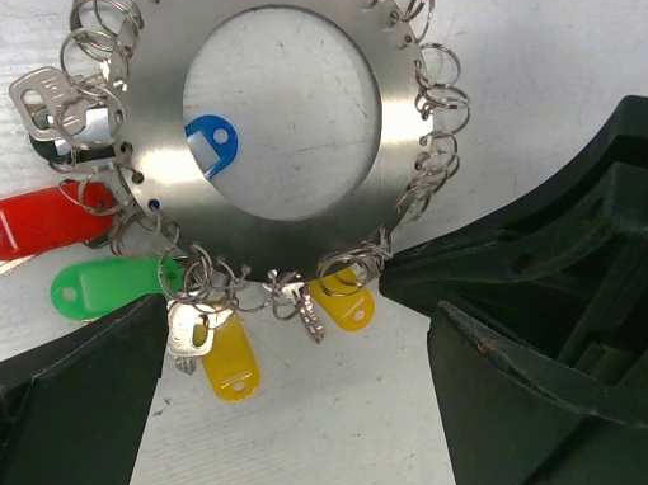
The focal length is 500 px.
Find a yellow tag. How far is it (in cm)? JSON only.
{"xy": [231, 367], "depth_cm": 22.1}
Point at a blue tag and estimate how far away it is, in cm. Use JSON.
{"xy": [209, 125], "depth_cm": 19.8}
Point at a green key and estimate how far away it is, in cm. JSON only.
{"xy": [88, 291], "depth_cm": 19.0}
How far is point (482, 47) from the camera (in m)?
0.24
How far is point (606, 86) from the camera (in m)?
0.27
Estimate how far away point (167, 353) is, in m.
0.21
